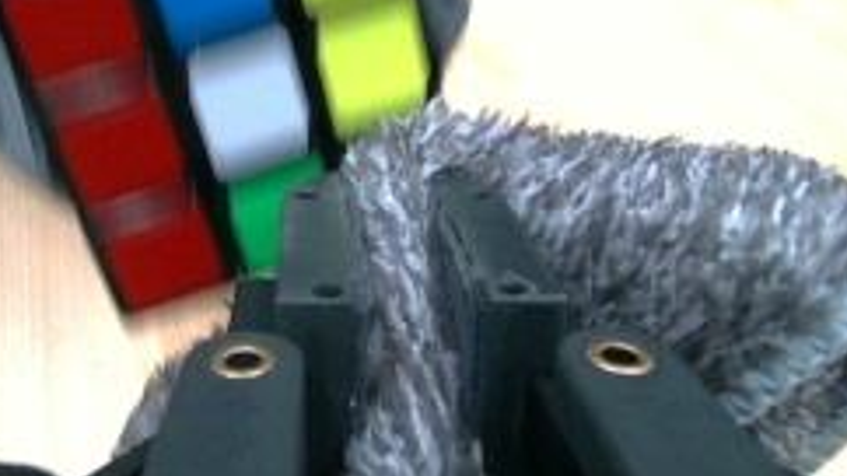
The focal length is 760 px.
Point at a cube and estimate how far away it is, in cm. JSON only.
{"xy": [215, 61], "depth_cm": 11.0}
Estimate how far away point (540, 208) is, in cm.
9.1
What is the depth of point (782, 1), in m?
0.376
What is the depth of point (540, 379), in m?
0.073
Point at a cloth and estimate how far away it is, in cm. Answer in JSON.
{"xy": [670, 271], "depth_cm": 8.3}
